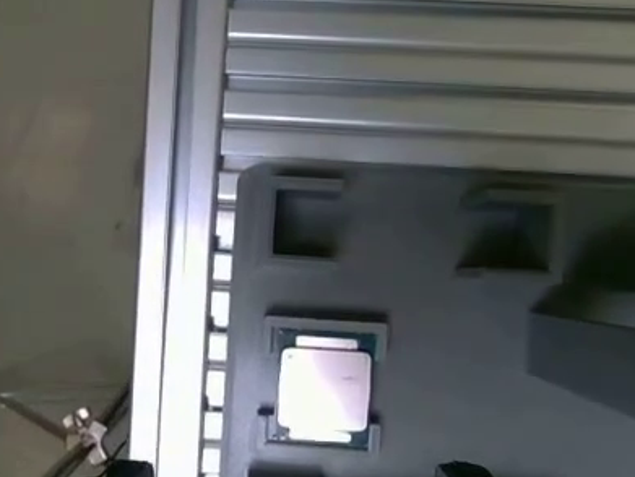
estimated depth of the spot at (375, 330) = 30.0 centimetres
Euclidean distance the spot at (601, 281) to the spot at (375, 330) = 11.0 centimetres
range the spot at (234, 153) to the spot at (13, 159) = 99.0 centimetres
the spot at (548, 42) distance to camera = 32.8 centimetres
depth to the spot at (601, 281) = 31.9 centimetres
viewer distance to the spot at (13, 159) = 114.8 centimetres
